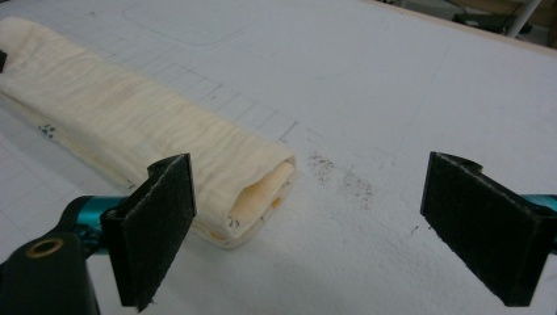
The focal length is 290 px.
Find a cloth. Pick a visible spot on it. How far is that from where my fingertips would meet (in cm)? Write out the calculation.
Where the fingertips would meet: pixel (300, 173), depth ≈ 11.2 cm
Cloth: pixel (118, 118), depth ≈ 18.5 cm
Forward = object depth − fingertip depth = 18.5 − 11.2 = 7.3 cm
Right of the fingertips ≈ -11.3 cm
Down from the fingertips ≈ -3.1 cm
Distance = √(forward² + right² + down²) = √(7.3² + (-11.3)² + (-3.1)²) = 13.8 cm
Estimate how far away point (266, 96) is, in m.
0.241
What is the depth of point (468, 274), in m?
0.150
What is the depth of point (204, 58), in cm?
27.8
